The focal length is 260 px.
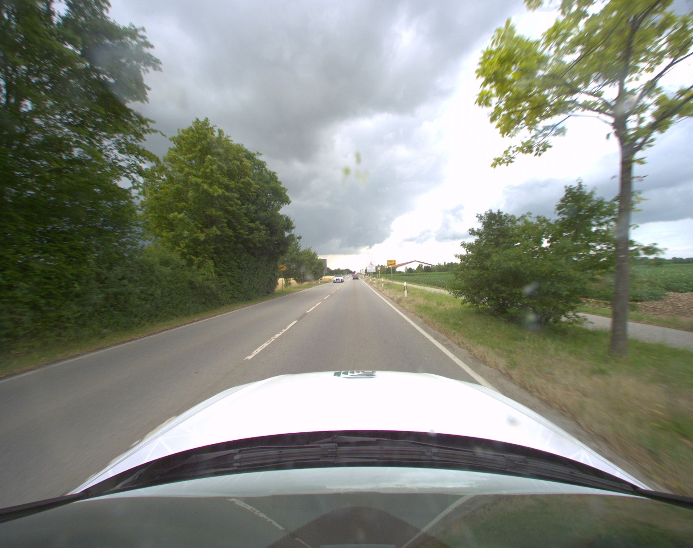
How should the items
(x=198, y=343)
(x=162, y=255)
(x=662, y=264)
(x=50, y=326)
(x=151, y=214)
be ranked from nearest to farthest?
(x=662, y=264)
(x=198, y=343)
(x=50, y=326)
(x=162, y=255)
(x=151, y=214)

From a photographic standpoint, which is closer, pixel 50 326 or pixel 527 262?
pixel 527 262

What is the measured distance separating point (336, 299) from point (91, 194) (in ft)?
38.3

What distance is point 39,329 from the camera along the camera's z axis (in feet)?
21.4

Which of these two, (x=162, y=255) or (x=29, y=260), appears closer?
(x=29, y=260)

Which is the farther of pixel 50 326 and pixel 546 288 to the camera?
pixel 50 326

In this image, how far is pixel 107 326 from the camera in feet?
26.1

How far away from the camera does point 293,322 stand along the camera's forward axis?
8351 millimetres

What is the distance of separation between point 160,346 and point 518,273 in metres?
8.12

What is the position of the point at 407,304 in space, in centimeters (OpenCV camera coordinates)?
(260, 146, 1207)

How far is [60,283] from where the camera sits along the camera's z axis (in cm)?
668

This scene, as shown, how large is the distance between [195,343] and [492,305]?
27.8 ft

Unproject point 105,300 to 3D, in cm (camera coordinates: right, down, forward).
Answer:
(-731, 84, 772)

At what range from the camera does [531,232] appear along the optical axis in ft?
19.9

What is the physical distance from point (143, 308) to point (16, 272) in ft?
11.7

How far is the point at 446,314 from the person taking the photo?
8.89 metres

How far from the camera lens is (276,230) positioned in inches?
751

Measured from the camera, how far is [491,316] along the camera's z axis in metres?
8.08

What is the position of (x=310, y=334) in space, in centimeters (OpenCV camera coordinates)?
(-103, 155, 651)

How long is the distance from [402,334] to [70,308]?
8.89 m

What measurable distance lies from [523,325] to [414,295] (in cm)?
1034

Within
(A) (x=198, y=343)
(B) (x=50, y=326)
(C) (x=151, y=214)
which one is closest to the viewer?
(A) (x=198, y=343)

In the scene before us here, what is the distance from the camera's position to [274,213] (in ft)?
54.4
